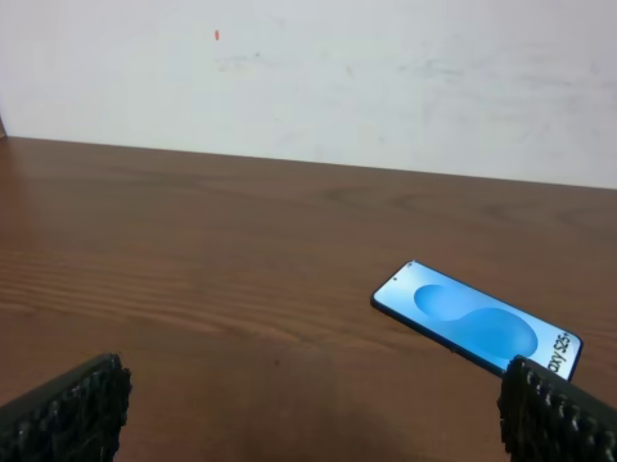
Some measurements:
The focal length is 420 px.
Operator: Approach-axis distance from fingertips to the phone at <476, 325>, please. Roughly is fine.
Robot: 0.20 meters
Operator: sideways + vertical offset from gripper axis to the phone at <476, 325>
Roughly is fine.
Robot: right 0.13 meters, then down 0.14 meters
